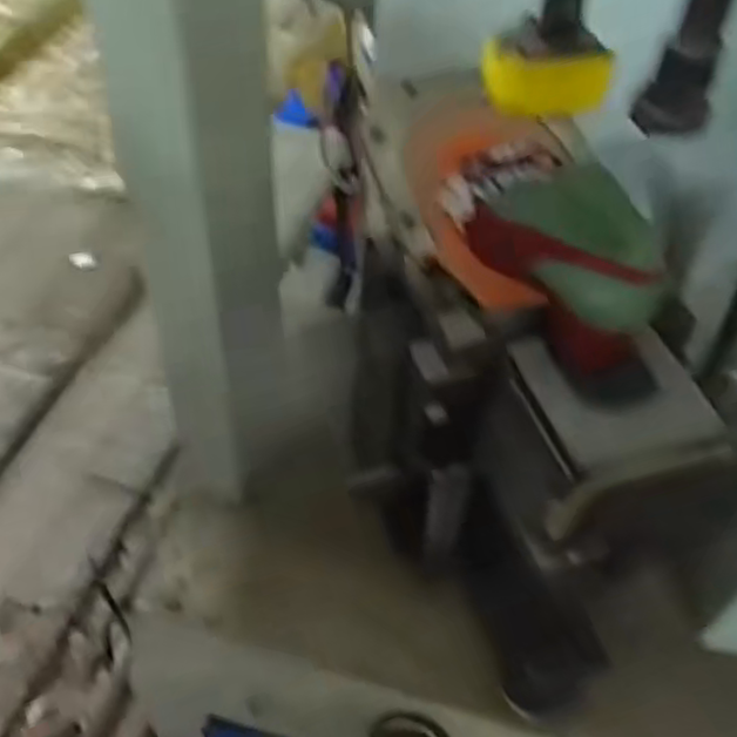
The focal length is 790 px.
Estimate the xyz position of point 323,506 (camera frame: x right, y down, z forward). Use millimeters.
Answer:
(-49, 148, 855)

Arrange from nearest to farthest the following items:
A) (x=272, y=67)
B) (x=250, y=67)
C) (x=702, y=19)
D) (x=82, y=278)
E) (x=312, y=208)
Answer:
(x=702, y=19)
(x=250, y=67)
(x=82, y=278)
(x=272, y=67)
(x=312, y=208)

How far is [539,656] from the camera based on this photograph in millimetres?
798

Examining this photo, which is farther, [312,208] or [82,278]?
[312,208]

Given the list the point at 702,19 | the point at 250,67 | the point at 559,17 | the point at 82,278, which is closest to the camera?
the point at 702,19

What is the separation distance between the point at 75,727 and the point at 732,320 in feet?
3.08

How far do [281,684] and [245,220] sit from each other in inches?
18.99

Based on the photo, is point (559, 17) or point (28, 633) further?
point (28, 633)

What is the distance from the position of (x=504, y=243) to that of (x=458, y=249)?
0.04m

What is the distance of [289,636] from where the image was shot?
858 millimetres

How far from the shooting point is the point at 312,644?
85.6 centimetres

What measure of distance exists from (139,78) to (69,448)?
547mm

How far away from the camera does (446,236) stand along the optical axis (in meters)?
0.67

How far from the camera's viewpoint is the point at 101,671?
1.08 m

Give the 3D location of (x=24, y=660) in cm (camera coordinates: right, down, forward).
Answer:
(-35.3, 29.9, 80.9)

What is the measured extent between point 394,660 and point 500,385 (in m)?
0.38

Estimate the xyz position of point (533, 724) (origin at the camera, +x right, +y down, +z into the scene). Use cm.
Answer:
(16.4, 35.5, 81.2)

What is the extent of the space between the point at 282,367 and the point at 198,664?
0.33 m

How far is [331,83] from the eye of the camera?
1135 mm

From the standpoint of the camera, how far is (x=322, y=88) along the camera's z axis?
3.767 feet

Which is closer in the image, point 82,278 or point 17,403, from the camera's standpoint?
point 17,403

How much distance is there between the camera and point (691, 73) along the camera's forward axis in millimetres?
437

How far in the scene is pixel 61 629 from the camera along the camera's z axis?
0.84m
